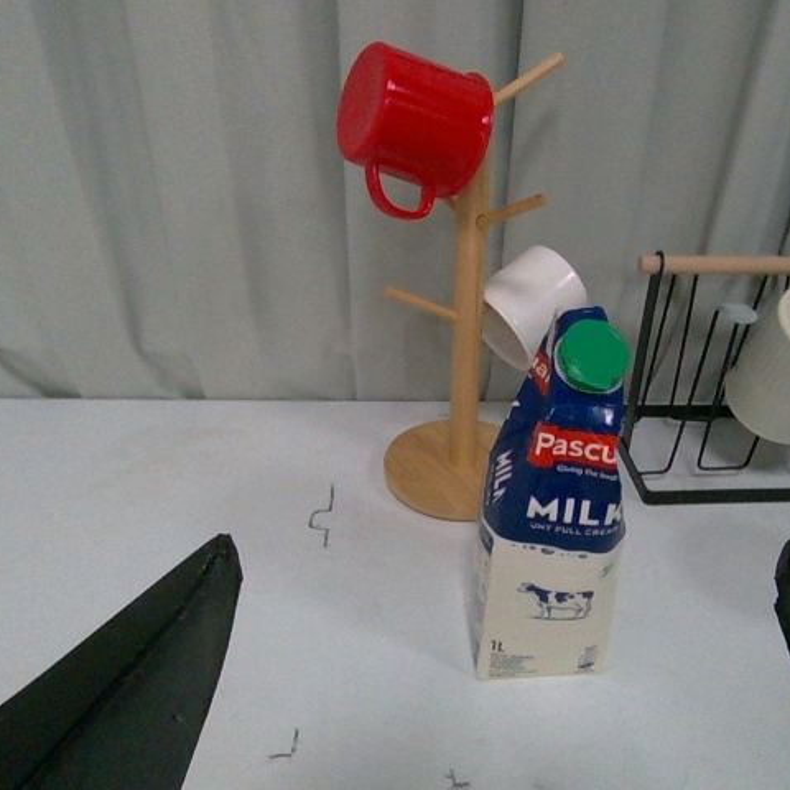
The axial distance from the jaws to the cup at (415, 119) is 31cm.
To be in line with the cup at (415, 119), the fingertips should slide 2cm left.
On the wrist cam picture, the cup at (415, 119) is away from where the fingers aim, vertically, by 3cm up.
